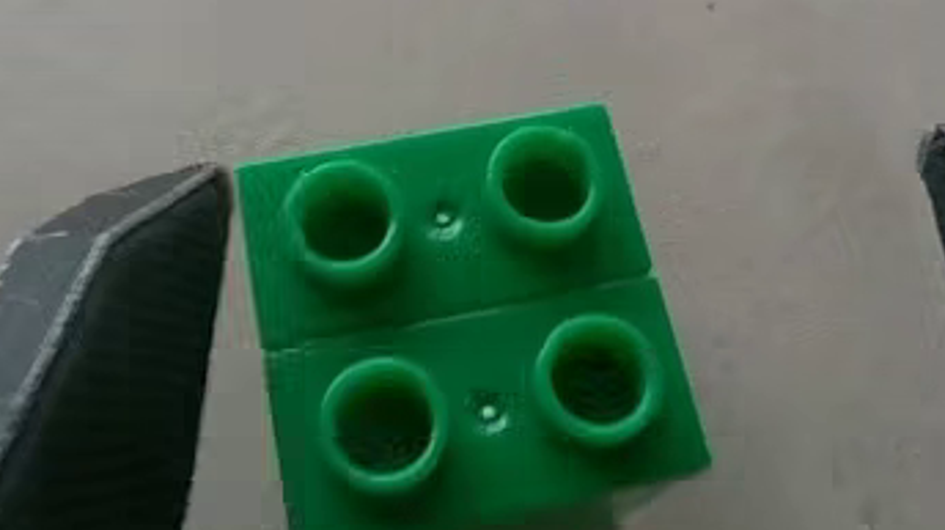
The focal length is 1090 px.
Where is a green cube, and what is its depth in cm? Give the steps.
Location: (468, 339)
Endpoints: (267, 376), (665, 305)
Size in the image = sqrt((665 - 267)^2 + (376 - 305)^2) = 404 px
Actual size ≈ 3.5 cm
Depth = focal length * actual size / size in the image = 1090 * 3.5 / 404 = 9.4 cm
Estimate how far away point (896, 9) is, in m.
0.157
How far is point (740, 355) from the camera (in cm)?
13.4
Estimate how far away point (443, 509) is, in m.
0.089
